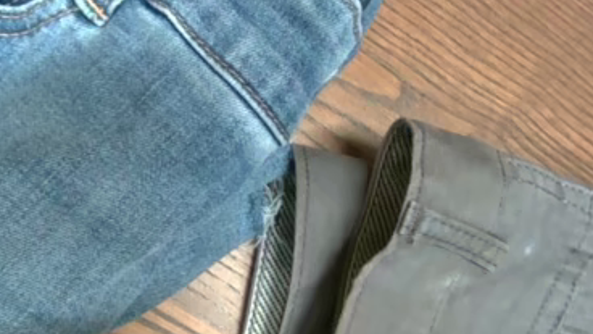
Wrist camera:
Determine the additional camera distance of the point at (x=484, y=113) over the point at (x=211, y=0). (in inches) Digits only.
3.8
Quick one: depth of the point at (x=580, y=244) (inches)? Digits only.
8.5
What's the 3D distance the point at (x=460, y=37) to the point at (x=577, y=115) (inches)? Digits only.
2.6
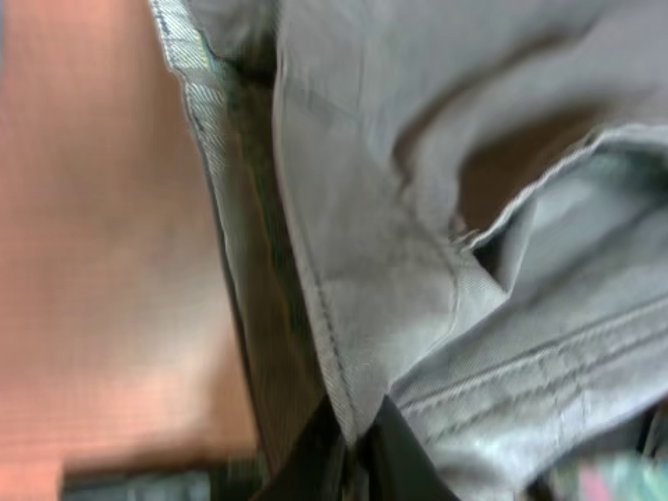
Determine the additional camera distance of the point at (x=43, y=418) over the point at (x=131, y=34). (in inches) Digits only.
2.9
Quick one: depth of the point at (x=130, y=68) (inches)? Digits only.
11.5
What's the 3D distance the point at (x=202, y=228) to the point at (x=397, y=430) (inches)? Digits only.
11.1
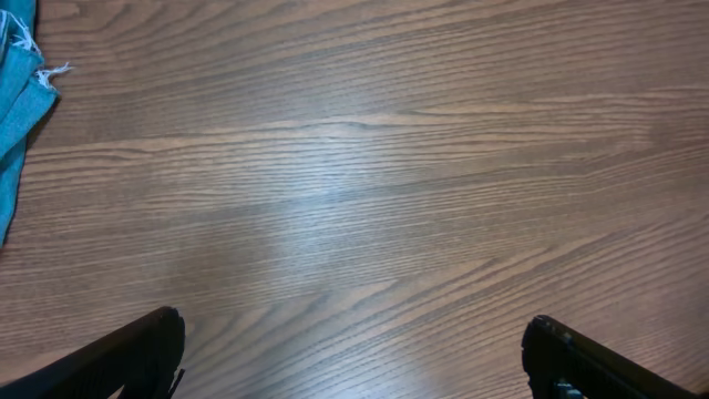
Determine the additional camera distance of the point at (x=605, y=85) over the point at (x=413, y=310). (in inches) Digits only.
3.2
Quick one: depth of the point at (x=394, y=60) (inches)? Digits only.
14.4
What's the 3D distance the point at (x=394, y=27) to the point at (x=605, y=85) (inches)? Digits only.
10.6
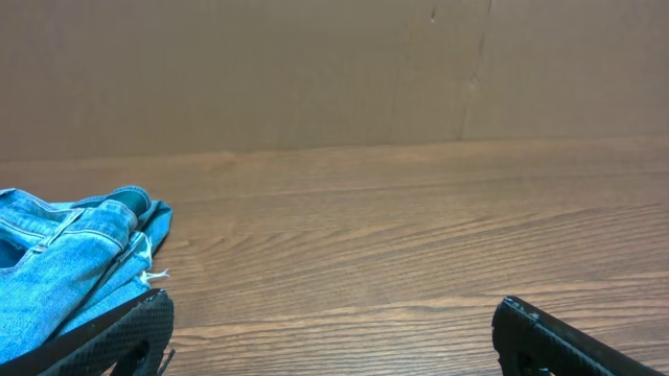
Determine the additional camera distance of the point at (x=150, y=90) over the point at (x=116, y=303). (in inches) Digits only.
9.6
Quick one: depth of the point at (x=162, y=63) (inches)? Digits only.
20.0
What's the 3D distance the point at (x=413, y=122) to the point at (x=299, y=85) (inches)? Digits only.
8.7
